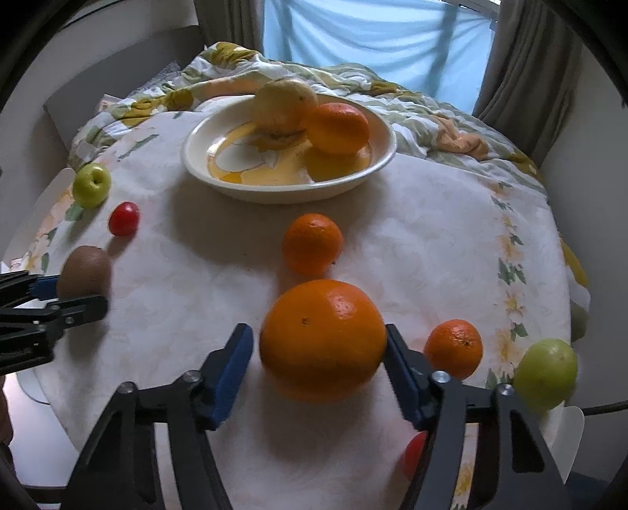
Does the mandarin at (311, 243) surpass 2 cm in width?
Yes
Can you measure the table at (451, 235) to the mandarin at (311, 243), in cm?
About 12.5 cm
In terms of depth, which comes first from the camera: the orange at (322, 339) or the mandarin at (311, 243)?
The orange
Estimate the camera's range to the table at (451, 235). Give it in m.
About 0.178 m
